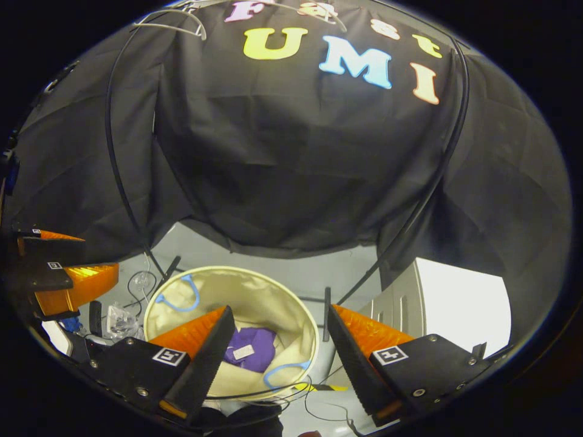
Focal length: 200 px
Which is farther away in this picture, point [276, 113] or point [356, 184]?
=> point [356, 184]
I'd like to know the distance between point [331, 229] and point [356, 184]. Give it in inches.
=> about 12.3 in
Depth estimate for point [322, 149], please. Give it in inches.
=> about 29.1 in
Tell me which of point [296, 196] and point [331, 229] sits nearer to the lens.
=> point [296, 196]
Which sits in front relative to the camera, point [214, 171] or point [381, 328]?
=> point [381, 328]
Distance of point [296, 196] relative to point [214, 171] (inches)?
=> about 15.6 in
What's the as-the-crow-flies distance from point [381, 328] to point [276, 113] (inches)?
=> about 30.9 in
